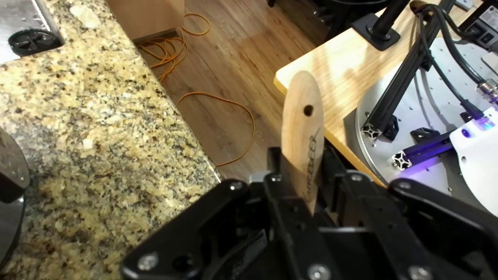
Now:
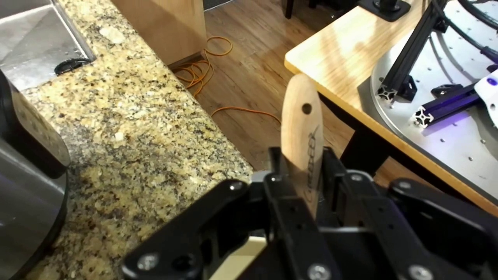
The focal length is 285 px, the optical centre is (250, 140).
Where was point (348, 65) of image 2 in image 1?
[337, 93]
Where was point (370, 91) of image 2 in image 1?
[355, 124]
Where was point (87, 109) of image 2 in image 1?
[50, 106]
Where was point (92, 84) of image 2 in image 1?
[58, 76]
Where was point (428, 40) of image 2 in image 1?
[413, 78]
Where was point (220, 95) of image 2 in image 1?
[192, 78]
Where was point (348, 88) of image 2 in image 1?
[334, 118]
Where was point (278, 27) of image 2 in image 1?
[260, 13]
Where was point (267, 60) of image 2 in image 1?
[245, 47]
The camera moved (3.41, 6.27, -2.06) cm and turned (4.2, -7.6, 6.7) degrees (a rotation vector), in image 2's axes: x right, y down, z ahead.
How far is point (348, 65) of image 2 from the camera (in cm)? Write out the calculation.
Match in image 1: (337, 93)
Lens distortion: small
Corrected for the turn = (337, 93) rotated by (-4.2, 7.6, -6.7) degrees = (374, 100)
Disparity in y = 100 - 65 = 35 px
Pixels from centre = 100 - 140 = -40 px
Depth = (focal length · move down - pixels from centre · move ahead) / disparity = (285 · 6.27 - (-40) · (-2.06)) / 35 = (1786.95 - 82.4) / 35 = 1704.55 / 35 = 48.7 cm
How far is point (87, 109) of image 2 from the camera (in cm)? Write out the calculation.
Match in image 1: (50, 106)
Lens distortion: small
Corrected for the turn = (50, 106) rotated by (-4.2, 7.6, -6.7) degrees = (101, 148)
Disparity in y = 148 - 109 = 39 px
Pixels from centre = 148 - 140 = 8 px
Depth = (focal length · move down - pixels from centre · move ahead) / disparity = (285 · 6.27 - 8 · (-2.06)) / 39 = (1786.95 - (-16.48)) / 39 = 1803.43 / 39 = 46.2 cm
